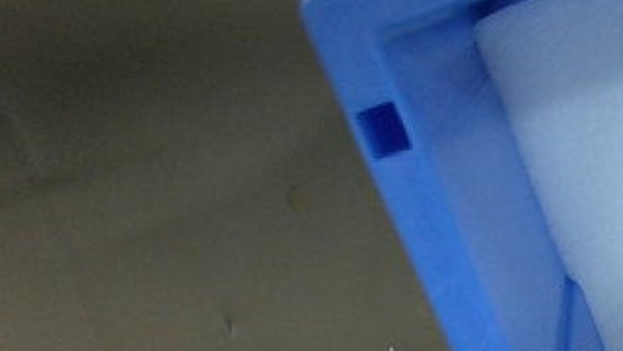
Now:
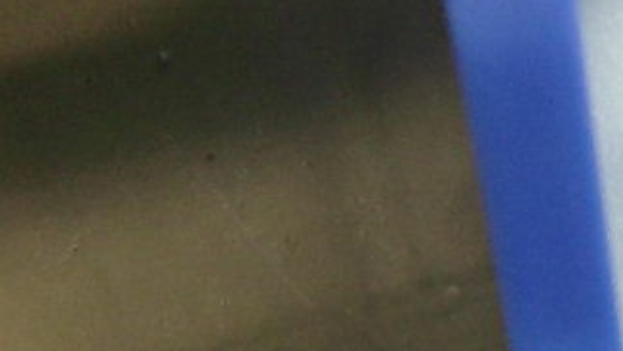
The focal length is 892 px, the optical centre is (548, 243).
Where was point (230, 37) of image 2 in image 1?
out of view
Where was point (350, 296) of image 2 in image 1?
out of view
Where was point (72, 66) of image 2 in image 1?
out of view
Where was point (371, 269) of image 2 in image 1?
out of view
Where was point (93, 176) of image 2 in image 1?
out of view
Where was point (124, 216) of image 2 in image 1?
out of view
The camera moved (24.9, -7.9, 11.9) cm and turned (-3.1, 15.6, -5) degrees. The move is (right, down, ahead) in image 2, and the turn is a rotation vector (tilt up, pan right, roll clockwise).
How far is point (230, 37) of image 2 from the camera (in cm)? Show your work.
Match in image 1: out of view, so can't triangulate
Estimated depth ≈ 20.2 cm
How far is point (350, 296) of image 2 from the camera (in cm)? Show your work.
Match in image 1: out of view, so can't triangulate
Estimated depth ≈ 22.8 cm
